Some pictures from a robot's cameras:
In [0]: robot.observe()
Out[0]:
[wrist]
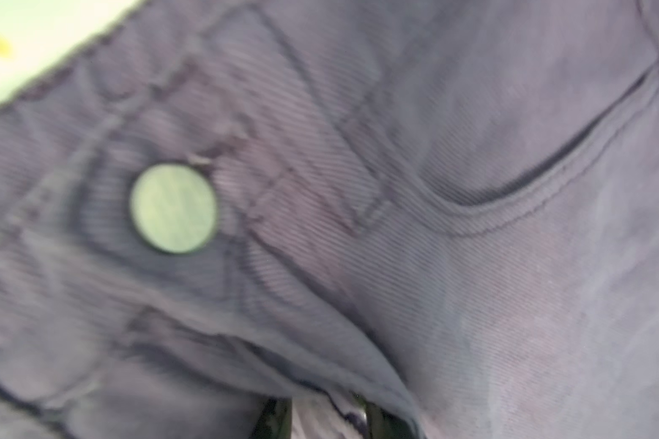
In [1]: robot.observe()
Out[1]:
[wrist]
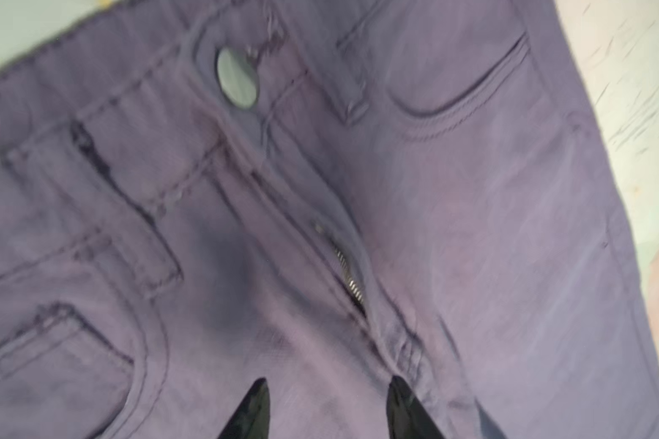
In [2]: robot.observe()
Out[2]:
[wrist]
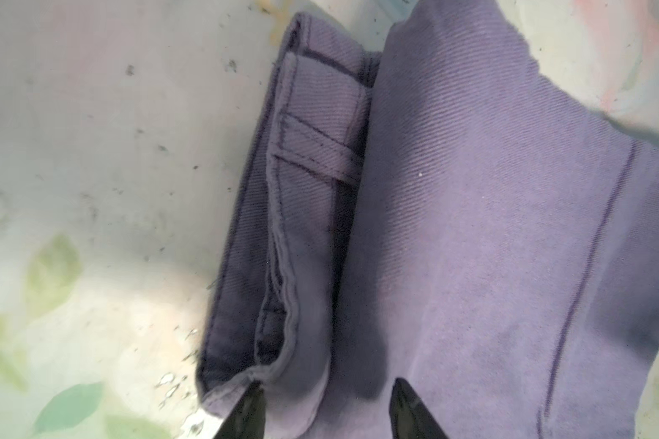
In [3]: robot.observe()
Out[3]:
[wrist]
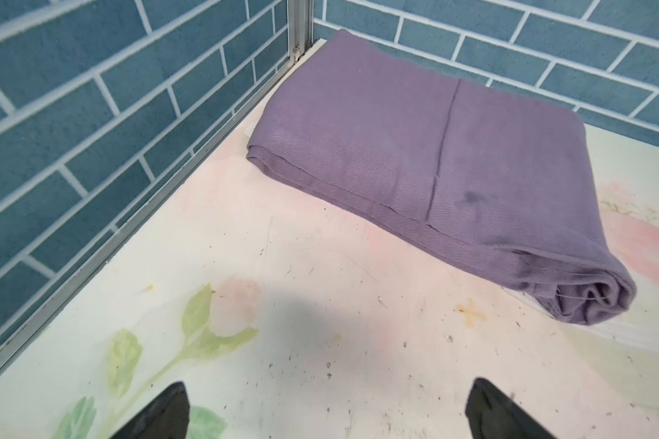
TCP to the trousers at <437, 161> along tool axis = 22.1 centimetres
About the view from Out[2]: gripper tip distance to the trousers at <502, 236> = 10.6 centimetres
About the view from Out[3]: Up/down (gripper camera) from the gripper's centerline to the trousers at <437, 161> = up
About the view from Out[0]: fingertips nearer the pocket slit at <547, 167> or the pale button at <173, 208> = the pale button
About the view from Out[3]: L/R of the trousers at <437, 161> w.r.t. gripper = right
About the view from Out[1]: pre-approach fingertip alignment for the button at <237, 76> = left 3.4 centimetres and up 8.6 centimetres
